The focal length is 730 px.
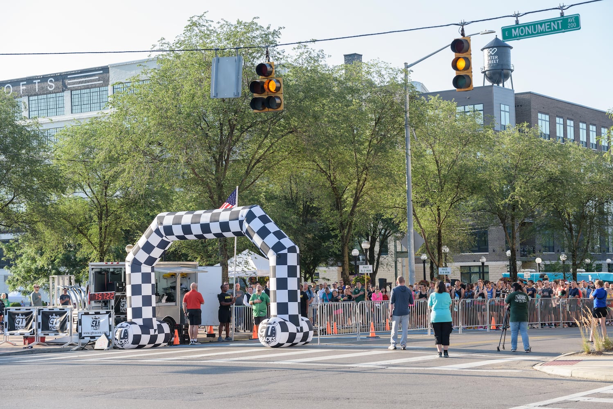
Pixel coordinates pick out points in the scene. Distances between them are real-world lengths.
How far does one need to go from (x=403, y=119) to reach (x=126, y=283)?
18.0 m

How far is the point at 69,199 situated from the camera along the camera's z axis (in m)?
41.6

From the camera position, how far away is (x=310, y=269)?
5053cm

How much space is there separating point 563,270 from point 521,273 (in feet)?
12.0

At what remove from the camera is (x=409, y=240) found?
27891mm

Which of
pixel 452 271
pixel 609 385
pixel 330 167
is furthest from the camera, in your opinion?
pixel 452 271

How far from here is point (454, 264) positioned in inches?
2813

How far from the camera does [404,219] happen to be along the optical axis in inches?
1594

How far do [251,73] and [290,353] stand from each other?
13.4m

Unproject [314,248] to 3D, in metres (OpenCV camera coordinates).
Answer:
(0.54, 3.01, 49.62)

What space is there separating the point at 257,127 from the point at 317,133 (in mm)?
2348

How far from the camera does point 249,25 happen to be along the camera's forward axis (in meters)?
27.6

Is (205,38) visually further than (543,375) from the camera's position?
Yes

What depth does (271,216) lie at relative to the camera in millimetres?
36531

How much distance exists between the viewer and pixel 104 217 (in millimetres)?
40750

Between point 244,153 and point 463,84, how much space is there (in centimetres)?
1672

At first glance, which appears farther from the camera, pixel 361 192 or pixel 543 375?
pixel 361 192

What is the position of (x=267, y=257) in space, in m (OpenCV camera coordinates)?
(-1.00, 1.35, 18.77)

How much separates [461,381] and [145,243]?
10.7m

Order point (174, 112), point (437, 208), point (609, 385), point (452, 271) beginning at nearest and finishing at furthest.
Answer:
point (609, 385)
point (174, 112)
point (437, 208)
point (452, 271)

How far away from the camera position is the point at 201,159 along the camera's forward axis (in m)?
26.5

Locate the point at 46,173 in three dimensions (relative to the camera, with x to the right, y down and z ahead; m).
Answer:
(-12.41, -1.50, 35.03)
